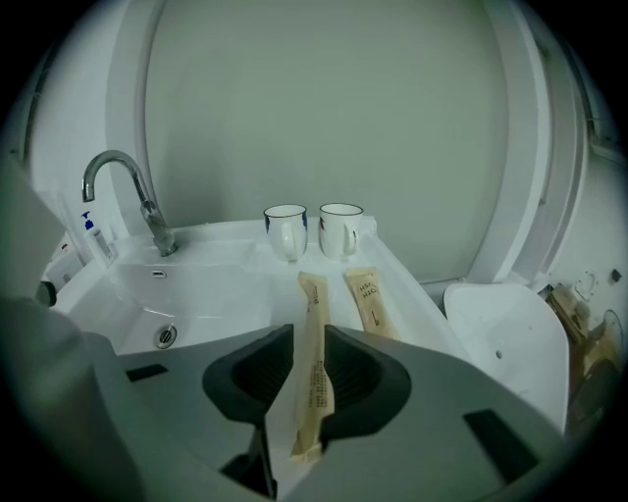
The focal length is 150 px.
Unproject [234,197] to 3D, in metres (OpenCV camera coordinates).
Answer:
(-0.247, -0.171, 0.418)

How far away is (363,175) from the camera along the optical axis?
40.5cm

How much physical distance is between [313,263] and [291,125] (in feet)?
1.218

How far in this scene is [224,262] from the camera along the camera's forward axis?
0.279m

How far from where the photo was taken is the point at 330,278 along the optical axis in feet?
0.793

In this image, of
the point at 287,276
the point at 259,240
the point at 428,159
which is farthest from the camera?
the point at 428,159

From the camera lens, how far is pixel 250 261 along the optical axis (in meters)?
0.286

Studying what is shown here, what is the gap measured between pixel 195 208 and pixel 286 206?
1.254ft

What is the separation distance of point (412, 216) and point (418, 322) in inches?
17.98

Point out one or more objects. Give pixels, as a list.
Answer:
- wrapped toothbrush (312, 369)

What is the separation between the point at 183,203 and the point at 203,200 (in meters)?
0.094

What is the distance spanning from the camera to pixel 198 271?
26.0cm

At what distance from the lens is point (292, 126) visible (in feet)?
1.081

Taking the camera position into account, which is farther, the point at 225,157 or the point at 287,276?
the point at 225,157

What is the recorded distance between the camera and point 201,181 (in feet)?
1.252

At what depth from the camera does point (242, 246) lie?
315 millimetres

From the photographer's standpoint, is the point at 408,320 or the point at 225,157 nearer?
the point at 408,320

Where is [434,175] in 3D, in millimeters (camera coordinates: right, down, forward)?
(424, -269, 396)
